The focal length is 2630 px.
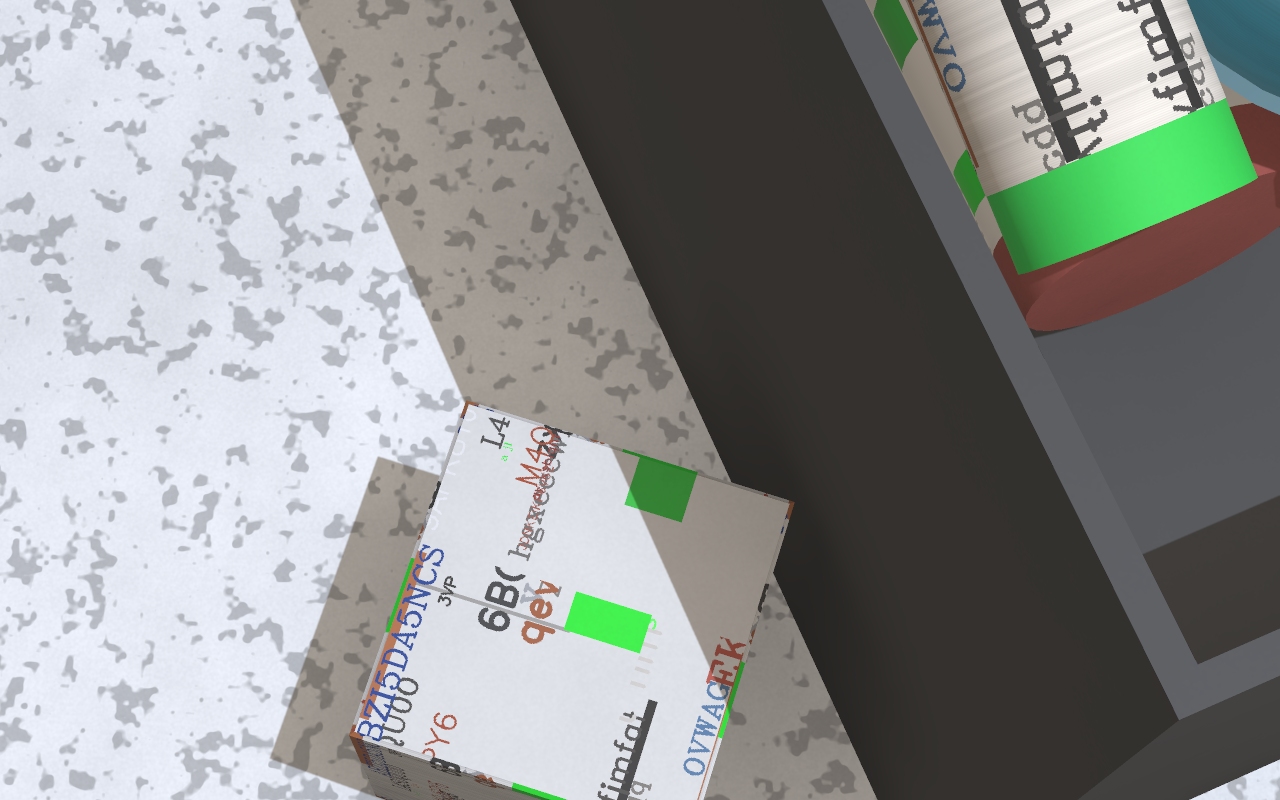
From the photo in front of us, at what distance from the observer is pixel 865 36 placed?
340 millimetres

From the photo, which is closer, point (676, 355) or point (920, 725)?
point (920, 725)

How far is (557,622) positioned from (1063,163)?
11.9cm

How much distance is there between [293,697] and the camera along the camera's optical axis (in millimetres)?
535

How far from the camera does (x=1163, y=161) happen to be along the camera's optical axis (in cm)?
44.5

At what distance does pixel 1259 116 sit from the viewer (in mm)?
511

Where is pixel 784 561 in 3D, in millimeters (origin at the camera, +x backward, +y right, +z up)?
(-527, 29, -32)

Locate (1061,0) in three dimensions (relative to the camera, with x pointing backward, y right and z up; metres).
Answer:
(-0.444, 0.071, 0.067)

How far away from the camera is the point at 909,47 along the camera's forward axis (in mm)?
535

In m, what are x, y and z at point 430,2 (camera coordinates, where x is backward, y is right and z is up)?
(-0.581, -0.046, 0.088)

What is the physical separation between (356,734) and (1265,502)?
0.671 ft

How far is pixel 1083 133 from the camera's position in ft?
1.460

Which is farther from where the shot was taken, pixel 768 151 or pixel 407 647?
pixel 407 647

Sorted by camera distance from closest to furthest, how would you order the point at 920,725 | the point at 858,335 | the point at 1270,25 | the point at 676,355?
the point at 858,335
the point at 920,725
the point at 1270,25
the point at 676,355

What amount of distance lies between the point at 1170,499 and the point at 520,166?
0.155 meters

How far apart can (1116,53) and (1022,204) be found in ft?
0.100

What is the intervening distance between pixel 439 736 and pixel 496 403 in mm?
111

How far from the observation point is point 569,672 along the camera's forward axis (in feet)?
1.521

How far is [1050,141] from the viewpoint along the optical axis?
448 mm

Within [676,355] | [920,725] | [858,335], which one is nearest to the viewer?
[858,335]

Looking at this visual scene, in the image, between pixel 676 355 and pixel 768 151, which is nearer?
pixel 768 151

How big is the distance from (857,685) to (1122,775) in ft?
0.454

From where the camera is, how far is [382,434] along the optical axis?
551 mm
